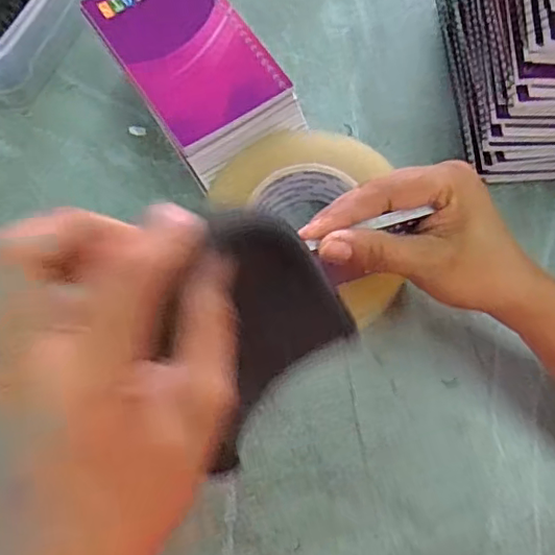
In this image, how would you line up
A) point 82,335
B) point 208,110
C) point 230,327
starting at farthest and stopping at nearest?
point 208,110
point 230,327
point 82,335

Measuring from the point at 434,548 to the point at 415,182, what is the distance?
22.6 cm

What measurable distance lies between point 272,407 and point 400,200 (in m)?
0.171

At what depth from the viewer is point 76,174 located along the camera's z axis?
0.450 m

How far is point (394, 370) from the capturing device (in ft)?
1.269

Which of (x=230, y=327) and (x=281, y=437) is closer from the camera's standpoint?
(x=230, y=327)

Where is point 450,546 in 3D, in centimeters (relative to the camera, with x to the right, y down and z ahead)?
(10.6, 16.3, 35.4)

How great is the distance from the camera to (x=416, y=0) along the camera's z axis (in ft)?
1.555

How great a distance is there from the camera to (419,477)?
367mm

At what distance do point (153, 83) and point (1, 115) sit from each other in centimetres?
15.4

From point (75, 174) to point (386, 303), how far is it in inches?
9.47

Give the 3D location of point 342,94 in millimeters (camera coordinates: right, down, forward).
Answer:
(52, -139, 450)

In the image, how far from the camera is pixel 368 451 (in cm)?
37.4

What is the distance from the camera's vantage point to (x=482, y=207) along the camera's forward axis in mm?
276

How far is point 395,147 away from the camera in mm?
437

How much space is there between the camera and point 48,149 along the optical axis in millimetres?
457

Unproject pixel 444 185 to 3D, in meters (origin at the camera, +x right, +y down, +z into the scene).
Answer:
(0.079, -0.043, 0.271)

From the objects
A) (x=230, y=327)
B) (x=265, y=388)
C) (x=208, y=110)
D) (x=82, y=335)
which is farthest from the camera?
(x=208, y=110)

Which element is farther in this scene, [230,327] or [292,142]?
[292,142]

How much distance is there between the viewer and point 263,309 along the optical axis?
0.251 metres

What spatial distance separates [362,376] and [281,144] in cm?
15.9

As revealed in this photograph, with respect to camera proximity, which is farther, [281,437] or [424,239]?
[281,437]

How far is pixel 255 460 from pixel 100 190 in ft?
0.714
